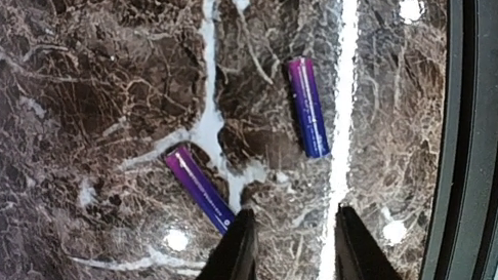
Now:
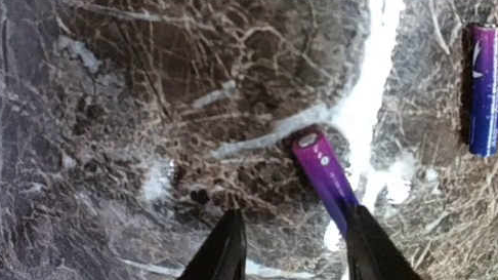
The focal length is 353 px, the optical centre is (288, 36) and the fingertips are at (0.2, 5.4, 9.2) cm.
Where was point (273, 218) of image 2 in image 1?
[166, 214]
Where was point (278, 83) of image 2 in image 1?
[151, 115]
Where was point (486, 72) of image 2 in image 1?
[298, 92]
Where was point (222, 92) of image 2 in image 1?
[119, 124]
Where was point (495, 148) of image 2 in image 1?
[324, 150]
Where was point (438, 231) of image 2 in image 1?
[305, 225]
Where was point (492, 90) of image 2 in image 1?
[305, 105]
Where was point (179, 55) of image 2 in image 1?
[91, 103]
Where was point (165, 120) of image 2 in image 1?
[87, 146]
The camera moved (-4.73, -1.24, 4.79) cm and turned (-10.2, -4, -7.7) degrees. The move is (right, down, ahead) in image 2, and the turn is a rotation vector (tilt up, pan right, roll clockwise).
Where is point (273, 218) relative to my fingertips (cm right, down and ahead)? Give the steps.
Match in image 1: (166, 214)
Lens distortion: too large to triangulate
Estimated depth ≈ 10.3 cm
Right of the camera ≈ -0.5 cm
Down from the camera ≈ 5.8 cm
Offset = (right, down, depth) - fingertips = (-0.5, 5.8, 10.3) - (0.2, 5.4, 9.2) = (-0.7, 0.4, 1.1) cm
Between the fingers? maybe
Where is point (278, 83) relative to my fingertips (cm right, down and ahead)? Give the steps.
Match in image 1: (151, 115)
Lens distortion: too large to triangulate
Estimated depth ≈ 9.8 cm
Right of the camera = (x - centre x) · depth / focal length = (278 - 288) · 9.8 / 353 = -0.3 cm
Down from the camera = (y - centre y) · depth / focal length = (83 - 36) · 9.8 / 353 = 1.3 cm
Offset = (right, down, depth) - fingertips = (-0.3, 1.3, 9.8) - (0.2, 5.4, 9.2) = (-0.5, -4.1, 0.6) cm
Between the fingers? no
